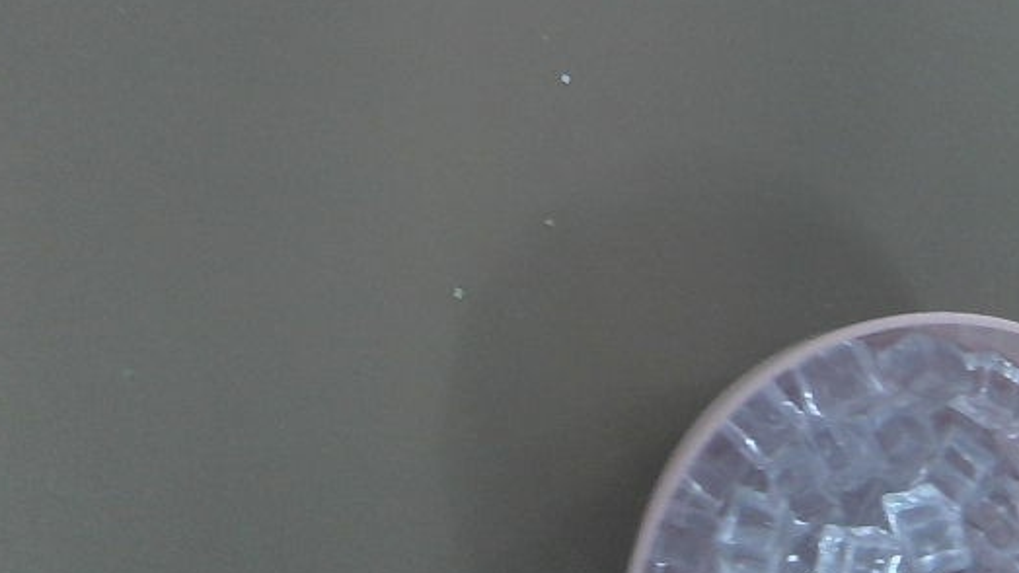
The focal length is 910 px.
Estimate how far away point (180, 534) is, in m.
0.348
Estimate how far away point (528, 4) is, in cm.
37.7
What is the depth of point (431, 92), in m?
0.370
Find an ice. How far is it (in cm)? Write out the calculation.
Location: (928, 529)
Opposite edges: (899, 539), (960, 521)
Size in pixels = √((960 - 899)² + (539 - 521)²) = 64 px
Real size ≈ 2.3 cm
Depth = focal length × real size / size in pixels = 910 × 2.3 / 64 = 32.7 cm
